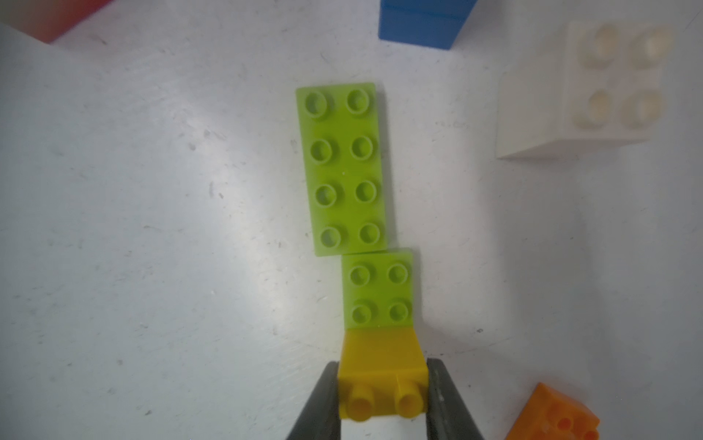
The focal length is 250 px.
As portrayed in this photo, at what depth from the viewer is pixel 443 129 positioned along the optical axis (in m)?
0.10

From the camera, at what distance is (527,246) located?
0.378ft

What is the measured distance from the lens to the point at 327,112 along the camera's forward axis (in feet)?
0.31

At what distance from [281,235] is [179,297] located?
5.2 cm

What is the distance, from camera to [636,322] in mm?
125

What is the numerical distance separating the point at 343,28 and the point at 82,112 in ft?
0.35

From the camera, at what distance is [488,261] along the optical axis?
0.12 meters

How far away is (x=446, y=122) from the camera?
0.10 metres

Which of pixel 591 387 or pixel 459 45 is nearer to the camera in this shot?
pixel 459 45

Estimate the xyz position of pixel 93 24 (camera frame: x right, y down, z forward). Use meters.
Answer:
(-0.098, -0.069, 0.091)

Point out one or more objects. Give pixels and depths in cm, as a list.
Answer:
- short lime-green plate [380, 290]: 10.5 cm
- longer lime-green plate [344, 168]: 9.7 cm
- orange brick [555, 417]: 11.9 cm
- yellow brick [382, 375]: 8.3 cm

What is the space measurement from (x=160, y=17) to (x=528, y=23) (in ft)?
0.47

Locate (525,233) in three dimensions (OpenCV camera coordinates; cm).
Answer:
(7.8, 0.4, 11.4)

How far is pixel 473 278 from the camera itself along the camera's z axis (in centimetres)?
11.6

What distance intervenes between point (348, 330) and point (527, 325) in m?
0.09

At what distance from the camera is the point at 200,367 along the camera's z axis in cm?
11.4

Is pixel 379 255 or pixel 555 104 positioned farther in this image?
pixel 379 255

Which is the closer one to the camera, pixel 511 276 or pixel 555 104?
pixel 555 104
